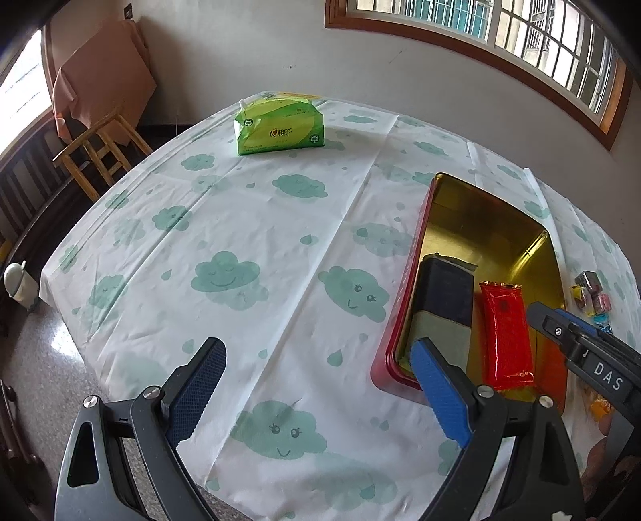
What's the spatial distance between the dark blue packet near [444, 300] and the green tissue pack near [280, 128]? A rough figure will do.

31cm

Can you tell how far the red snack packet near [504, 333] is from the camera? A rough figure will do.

18cm

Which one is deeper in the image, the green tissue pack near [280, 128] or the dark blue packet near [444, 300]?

the green tissue pack

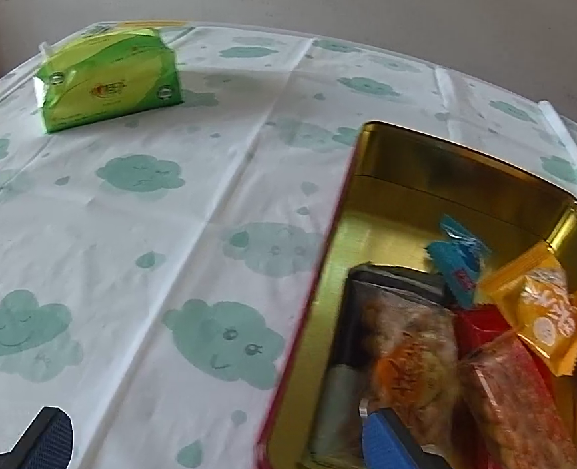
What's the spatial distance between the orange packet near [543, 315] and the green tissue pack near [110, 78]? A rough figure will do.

37cm

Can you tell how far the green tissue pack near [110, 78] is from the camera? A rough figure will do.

32cm

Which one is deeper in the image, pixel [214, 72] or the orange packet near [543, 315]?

pixel [214, 72]

